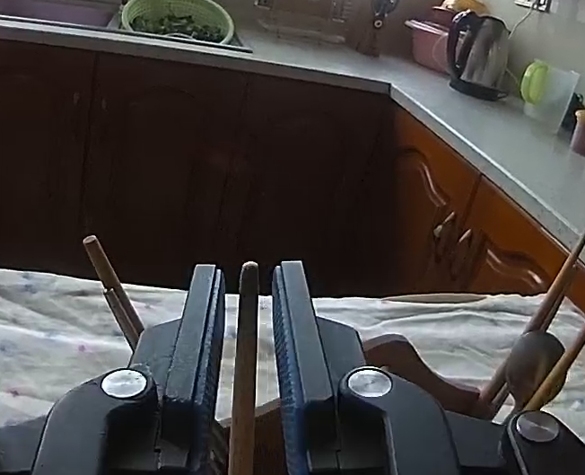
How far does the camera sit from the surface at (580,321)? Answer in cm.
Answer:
60.5 cm
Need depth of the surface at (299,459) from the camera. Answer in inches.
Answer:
3.2 in
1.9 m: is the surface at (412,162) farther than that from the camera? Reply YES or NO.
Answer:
NO
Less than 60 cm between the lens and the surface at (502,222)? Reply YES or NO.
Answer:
NO
